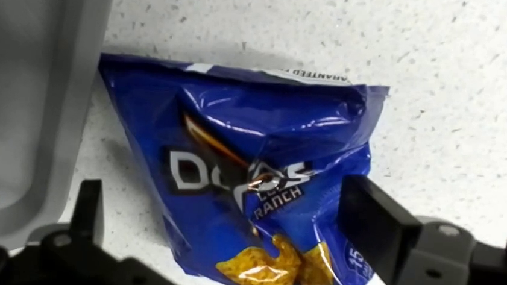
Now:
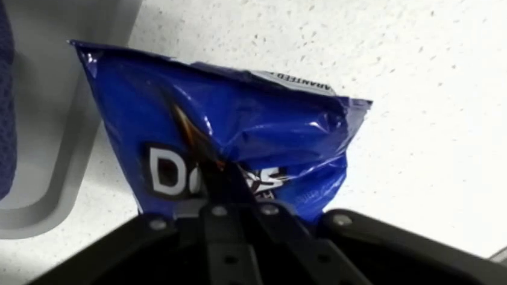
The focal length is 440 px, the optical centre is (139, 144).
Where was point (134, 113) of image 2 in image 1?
moved
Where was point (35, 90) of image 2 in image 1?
out of view
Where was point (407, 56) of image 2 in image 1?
out of view
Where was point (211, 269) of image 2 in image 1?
on the gripper
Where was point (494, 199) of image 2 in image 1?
out of view
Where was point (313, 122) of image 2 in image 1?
moved
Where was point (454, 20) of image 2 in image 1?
out of view
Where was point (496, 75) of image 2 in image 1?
out of view
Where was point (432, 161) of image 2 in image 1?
out of view
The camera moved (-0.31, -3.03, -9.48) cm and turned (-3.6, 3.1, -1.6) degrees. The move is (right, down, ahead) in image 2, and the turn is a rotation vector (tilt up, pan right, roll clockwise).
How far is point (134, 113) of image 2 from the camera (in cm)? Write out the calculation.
In image 1: it moved, so can't triangulate
Estimated depth ≈ 16.8 cm
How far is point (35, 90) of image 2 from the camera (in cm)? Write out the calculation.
In image 1: out of view, so can't triangulate
Estimated depth ≈ 27.6 cm
